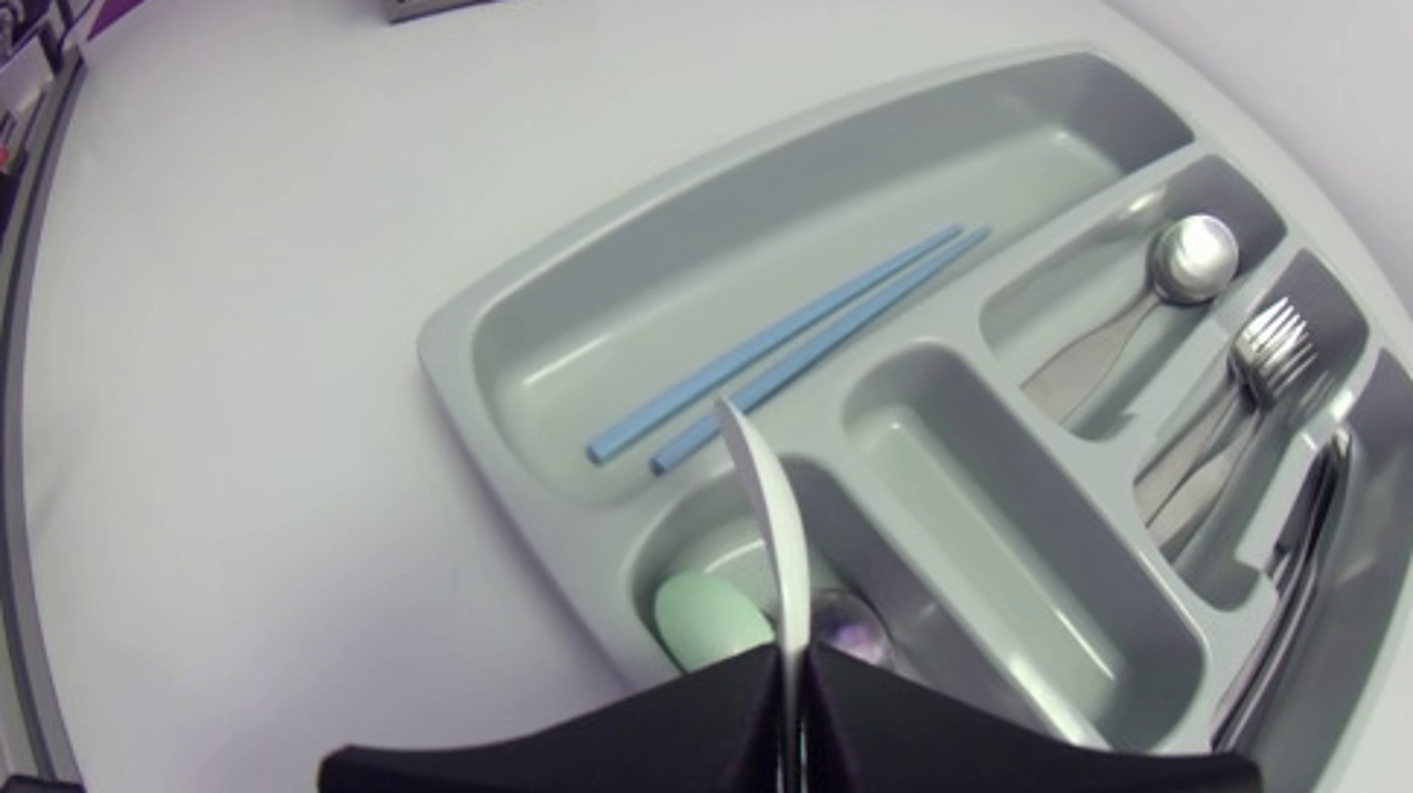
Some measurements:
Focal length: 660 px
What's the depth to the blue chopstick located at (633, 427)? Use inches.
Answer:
About 7.5 inches
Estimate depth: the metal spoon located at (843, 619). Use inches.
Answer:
About 6.6 inches
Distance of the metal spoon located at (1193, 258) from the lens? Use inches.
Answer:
About 10.6 inches
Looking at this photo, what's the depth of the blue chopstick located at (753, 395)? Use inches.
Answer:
About 8.0 inches
